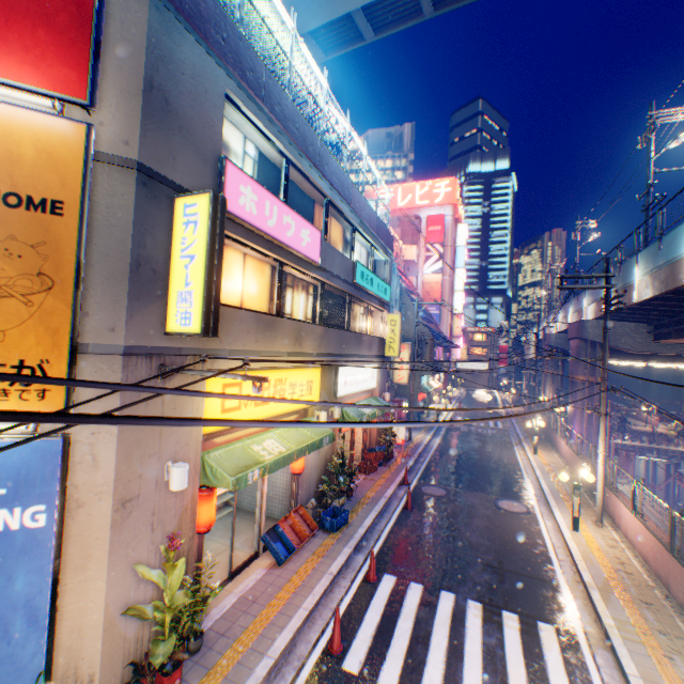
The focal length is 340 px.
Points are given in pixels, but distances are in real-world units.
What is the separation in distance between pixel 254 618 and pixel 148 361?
607 centimetres

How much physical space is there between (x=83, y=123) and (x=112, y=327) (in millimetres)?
3063

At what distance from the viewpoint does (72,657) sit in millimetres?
5203

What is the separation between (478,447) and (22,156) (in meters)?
25.6

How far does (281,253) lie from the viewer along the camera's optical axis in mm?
9500

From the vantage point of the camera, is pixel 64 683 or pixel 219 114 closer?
pixel 64 683

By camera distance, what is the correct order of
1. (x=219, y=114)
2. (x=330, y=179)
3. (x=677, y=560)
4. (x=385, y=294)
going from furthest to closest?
1. (x=385, y=294)
2. (x=330, y=179)
3. (x=677, y=560)
4. (x=219, y=114)

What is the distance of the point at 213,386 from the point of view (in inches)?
295

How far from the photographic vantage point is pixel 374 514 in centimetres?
1255

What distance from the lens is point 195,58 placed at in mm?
6500

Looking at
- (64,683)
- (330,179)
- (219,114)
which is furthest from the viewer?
(330,179)

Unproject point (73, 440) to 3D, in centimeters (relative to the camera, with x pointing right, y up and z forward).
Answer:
(-410, -151, 521)

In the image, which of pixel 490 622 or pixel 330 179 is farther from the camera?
pixel 330 179

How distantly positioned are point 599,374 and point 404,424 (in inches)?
1141

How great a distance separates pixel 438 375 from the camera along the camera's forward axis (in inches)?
1698

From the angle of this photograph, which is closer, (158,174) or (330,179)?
(158,174)

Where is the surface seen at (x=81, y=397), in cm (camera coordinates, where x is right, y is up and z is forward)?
(-400, -85, 526)

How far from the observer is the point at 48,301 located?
16.2 ft

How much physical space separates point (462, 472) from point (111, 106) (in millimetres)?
19548

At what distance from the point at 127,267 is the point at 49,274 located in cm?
98

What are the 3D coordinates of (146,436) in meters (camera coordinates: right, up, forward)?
(-3.37, -1.63, 5.91)

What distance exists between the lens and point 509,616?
823 centimetres

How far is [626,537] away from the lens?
11.7 m
